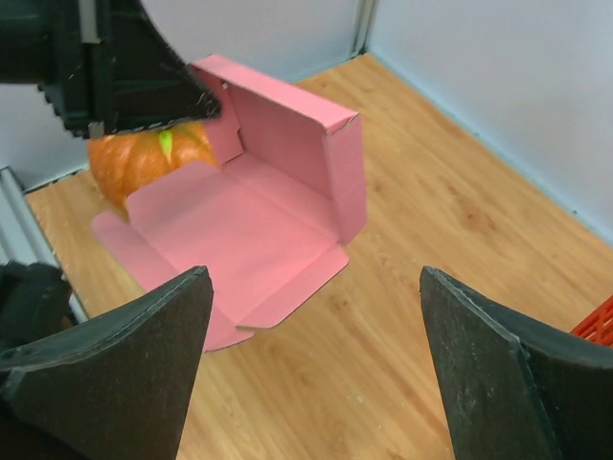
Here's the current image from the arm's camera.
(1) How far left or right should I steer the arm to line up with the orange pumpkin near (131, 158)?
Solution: 22.3 centimeters to the left
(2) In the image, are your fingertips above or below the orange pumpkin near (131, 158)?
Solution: below
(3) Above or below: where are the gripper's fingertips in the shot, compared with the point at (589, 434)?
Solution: above
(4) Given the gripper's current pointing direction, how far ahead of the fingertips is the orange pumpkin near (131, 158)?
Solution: 30.4 centimeters
